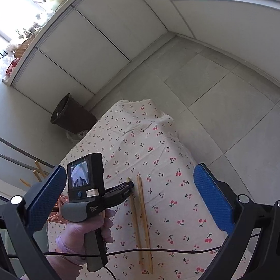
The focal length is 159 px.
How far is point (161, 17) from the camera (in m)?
0.954
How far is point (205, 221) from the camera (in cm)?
21.8
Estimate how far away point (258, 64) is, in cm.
43.5
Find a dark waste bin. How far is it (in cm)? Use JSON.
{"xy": [71, 114], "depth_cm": 106.2}
